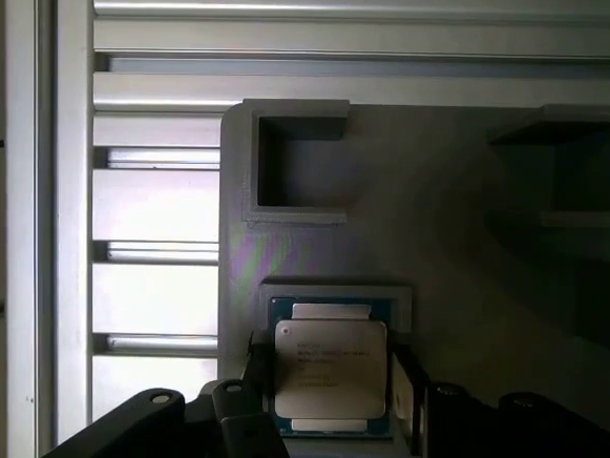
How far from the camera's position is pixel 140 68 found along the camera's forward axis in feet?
0.563

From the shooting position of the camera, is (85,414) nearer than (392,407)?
No

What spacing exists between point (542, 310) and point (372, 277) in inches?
2.78

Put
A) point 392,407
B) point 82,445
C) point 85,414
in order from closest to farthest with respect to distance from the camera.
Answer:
point 82,445
point 392,407
point 85,414

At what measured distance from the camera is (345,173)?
0.166 metres

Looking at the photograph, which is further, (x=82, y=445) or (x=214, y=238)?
(x=214, y=238)

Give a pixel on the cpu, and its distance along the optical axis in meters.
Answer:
(331,369), 0.154 meters

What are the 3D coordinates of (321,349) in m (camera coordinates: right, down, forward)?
(0.006, 0.045, 0.154)

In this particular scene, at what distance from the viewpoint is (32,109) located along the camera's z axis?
170mm

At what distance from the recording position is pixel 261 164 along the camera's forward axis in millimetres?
136

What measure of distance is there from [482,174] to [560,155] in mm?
30

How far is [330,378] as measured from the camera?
0.504 ft

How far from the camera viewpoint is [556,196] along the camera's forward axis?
0.543ft

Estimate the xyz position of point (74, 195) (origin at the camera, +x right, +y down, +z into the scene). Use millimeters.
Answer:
(-97, -14, 172)

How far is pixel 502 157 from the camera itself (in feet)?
0.547

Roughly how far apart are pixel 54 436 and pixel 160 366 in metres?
0.057

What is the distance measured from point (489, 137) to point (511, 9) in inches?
2.17

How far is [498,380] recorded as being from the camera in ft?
0.556
